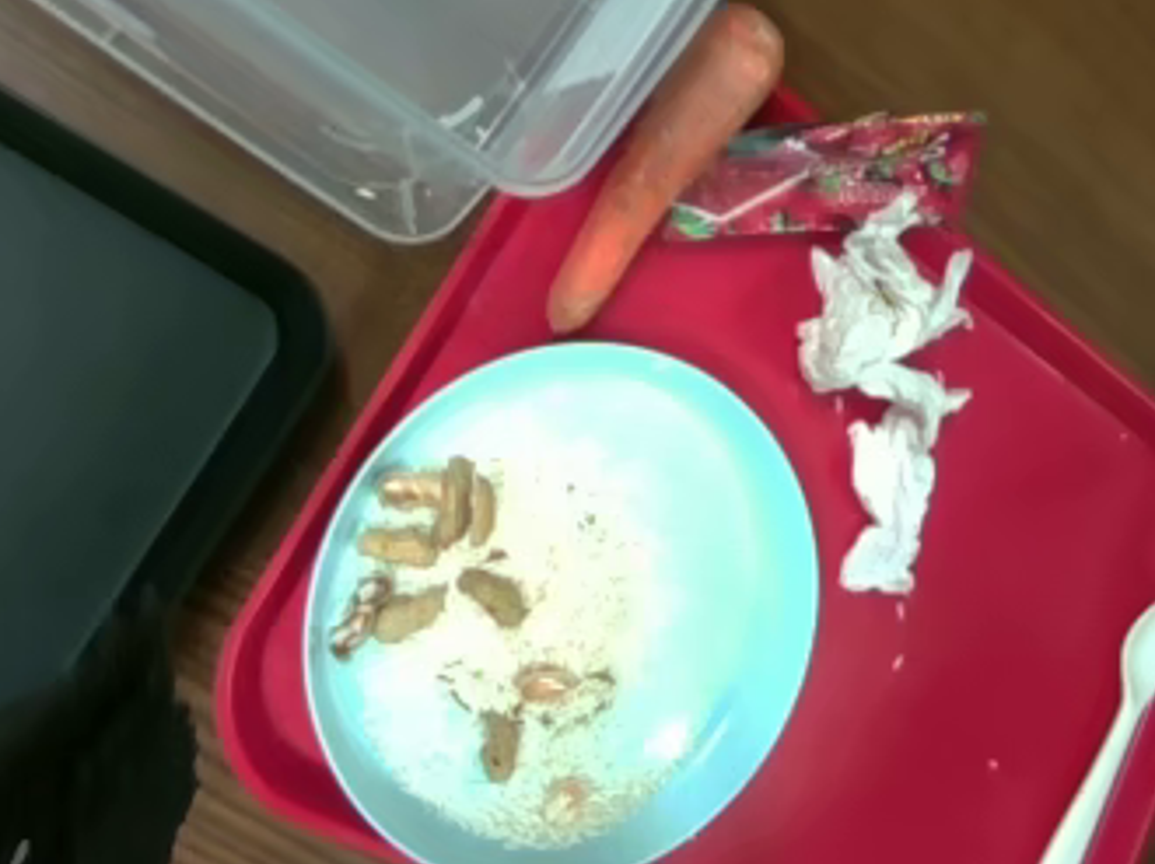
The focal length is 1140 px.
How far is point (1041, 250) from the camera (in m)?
0.518
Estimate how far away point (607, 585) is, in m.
0.401
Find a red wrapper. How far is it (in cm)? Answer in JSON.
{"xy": [803, 180], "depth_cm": 43.6}
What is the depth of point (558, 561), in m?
0.392
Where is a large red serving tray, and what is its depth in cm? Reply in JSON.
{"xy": [887, 827], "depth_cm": 46.5}
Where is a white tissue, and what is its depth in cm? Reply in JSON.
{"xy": [887, 309], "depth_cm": 44.7}
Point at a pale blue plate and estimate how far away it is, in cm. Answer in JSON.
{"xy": [624, 397], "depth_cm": 40.5}
